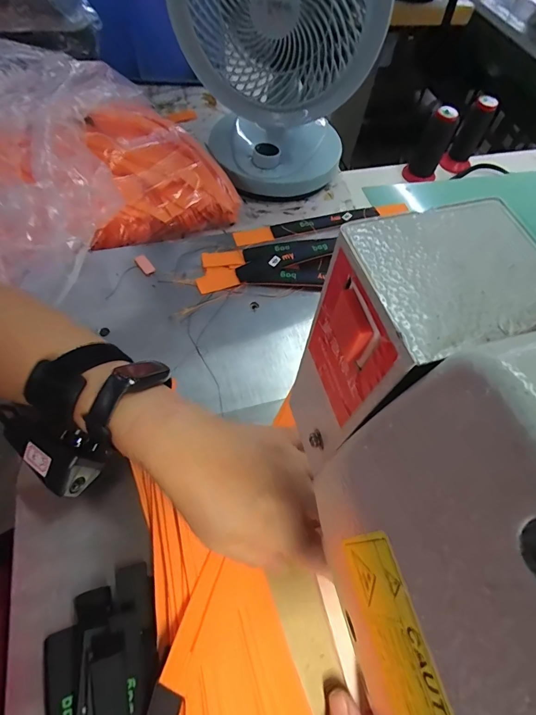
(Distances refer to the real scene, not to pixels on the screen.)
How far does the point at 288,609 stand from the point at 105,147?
48.8cm

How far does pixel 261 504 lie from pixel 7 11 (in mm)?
632

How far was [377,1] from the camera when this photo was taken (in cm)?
35.0

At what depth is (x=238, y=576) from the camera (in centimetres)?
25.2

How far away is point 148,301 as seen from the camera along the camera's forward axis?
376 mm

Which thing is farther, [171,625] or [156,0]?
[156,0]

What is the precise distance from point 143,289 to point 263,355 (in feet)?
0.472

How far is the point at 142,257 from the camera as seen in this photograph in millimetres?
395

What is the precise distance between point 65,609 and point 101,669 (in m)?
0.052

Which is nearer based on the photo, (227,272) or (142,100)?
(227,272)

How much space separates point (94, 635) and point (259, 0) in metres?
0.558

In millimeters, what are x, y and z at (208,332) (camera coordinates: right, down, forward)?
(-58, -25, 365)

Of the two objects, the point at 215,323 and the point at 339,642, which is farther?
the point at 215,323

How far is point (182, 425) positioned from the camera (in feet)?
0.769

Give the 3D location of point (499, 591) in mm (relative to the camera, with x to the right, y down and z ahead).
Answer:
(41, 42, 66)

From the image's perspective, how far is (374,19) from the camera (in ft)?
1.172

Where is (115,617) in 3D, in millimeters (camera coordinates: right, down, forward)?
(-98, 167, 239)

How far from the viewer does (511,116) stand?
1424 millimetres

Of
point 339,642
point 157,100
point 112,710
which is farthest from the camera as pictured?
point 157,100

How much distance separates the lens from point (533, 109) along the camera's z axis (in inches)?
54.18

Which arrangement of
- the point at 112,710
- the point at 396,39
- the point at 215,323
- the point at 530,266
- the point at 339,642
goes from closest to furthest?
the point at 530,266 < the point at 112,710 < the point at 339,642 < the point at 215,323 < the point at 396,39

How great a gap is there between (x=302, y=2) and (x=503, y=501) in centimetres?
47.8

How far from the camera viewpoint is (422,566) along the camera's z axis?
8.7cm
